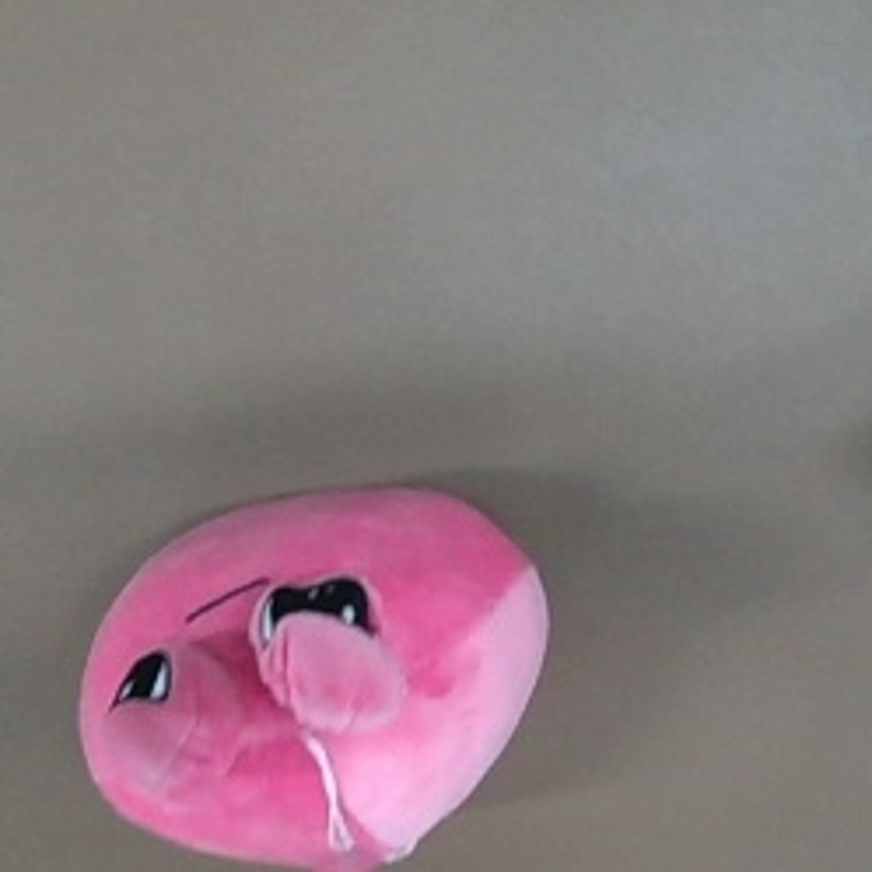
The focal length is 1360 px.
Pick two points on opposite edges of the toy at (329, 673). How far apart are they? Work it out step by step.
True span: about 16.1 cm
Opposite edges: (104, 626), (519, 714)
Span in the image = sqrt((519 - 104)^2 + (714 - 626)^2) = 424 px
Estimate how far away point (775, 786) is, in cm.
61.2
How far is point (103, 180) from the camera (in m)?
0.60
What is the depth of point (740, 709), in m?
0.61
